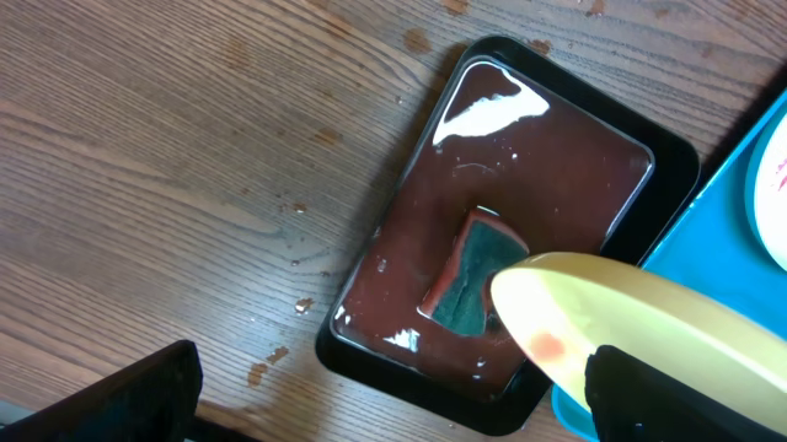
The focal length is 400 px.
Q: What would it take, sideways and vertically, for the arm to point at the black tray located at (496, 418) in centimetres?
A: right: 8.9 cm; down: 23.7 cm
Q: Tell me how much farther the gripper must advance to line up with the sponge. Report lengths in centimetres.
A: 19.5 cm
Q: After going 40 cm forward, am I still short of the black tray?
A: no
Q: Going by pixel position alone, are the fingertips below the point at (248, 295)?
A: yes
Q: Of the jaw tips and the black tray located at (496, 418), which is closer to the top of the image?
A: the jaw tips
